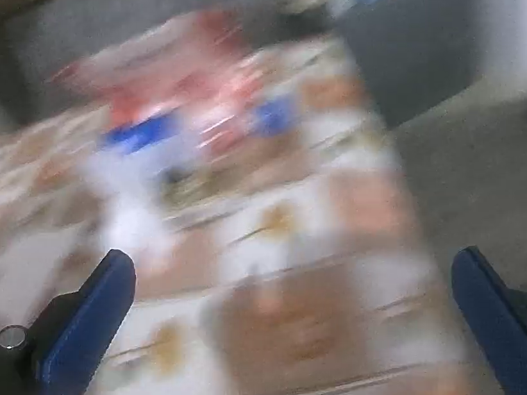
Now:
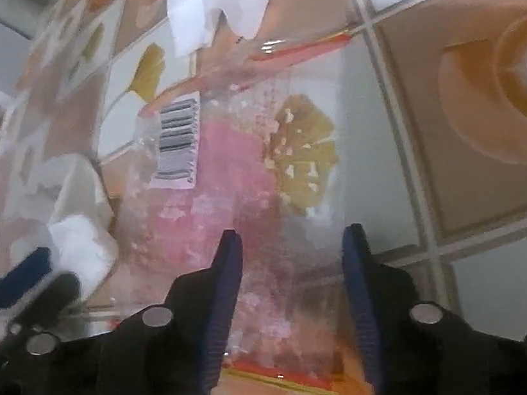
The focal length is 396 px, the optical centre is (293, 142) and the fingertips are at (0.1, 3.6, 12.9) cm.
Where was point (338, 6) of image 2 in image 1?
[205, 273]
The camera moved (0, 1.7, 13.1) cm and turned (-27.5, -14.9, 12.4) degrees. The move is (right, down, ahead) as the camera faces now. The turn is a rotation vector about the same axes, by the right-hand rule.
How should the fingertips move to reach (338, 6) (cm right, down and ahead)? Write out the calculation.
In image 1: (205, 273)
Lens distortion: too large to triangulate
Depth by eye ≈ 15.9 cm
Right of the camera ≈ 1.9 cm
Down from the camera ≈ -5.7 cm
From the fingertips = (right, down, depth) - fingertips = (1.9, -5.7, 15.9) - (0.1, 3.6, 12.9) = (1.8, -9.3, 3.0) cm
Would the fingertips close on that exact spot? no
